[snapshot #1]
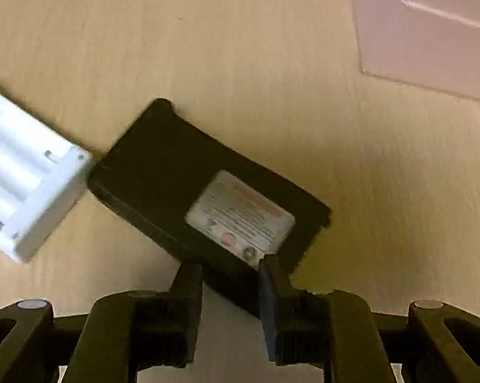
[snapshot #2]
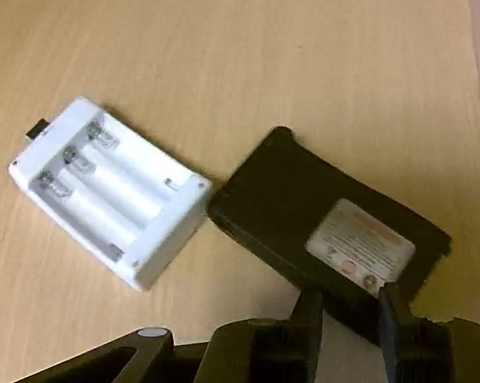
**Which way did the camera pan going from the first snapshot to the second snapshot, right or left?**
left

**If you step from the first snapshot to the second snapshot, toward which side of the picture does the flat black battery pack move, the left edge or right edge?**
right edge

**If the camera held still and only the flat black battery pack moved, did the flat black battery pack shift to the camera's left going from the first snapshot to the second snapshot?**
no

